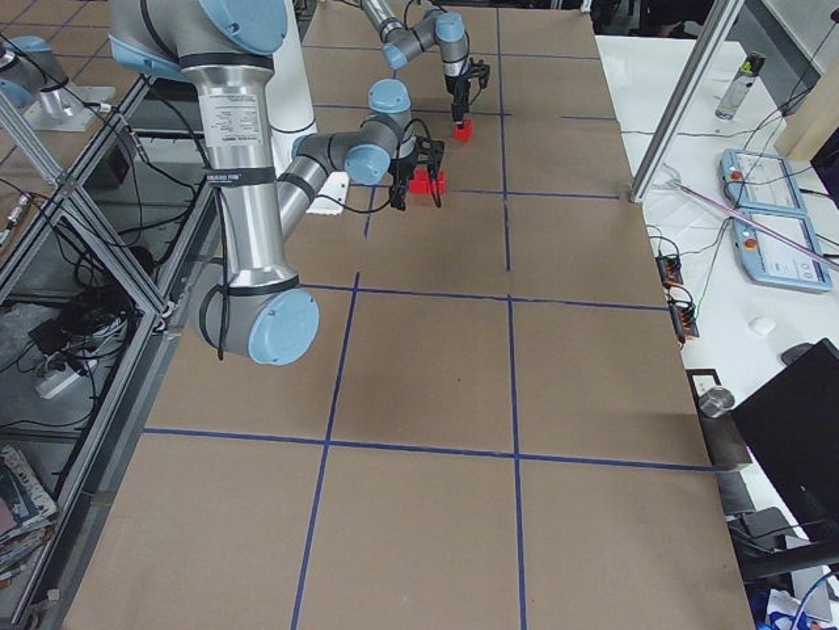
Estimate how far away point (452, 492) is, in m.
0.96
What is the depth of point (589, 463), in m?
1.00
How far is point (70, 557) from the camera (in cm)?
166.2
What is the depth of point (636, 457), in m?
1.01
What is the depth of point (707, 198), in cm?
158.2
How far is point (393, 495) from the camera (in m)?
0.96
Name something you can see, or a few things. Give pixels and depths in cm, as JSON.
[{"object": "white power strip", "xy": [58, 382], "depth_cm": 188.0}, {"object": "black laptop", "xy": [789, 421], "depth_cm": 85.7}, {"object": "metal cup", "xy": [713, 400], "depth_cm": 108.6}, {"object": "stack of books", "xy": [28, 512], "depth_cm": 153.2}, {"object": "aluminium frame post", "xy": [717, 29], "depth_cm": 103.1}, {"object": "plastic bottle", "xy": [750, 70], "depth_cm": 172.1}]
